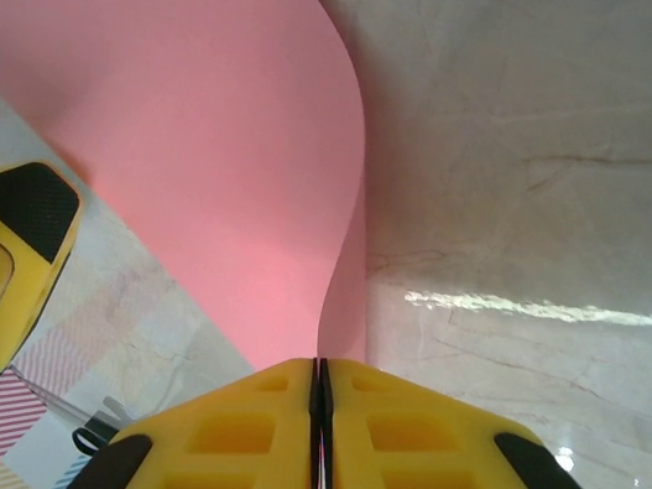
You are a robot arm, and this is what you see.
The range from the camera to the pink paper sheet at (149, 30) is 9.5 centimetres.
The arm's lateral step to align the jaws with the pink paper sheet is 3.4 centimetres left.
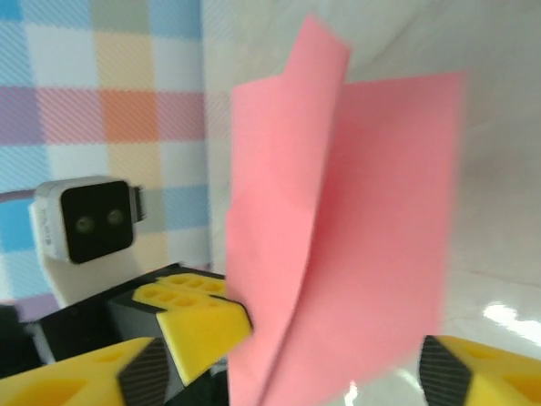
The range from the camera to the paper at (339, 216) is 13.7 centimetres.
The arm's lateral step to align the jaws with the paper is 1.8 centimetres right.
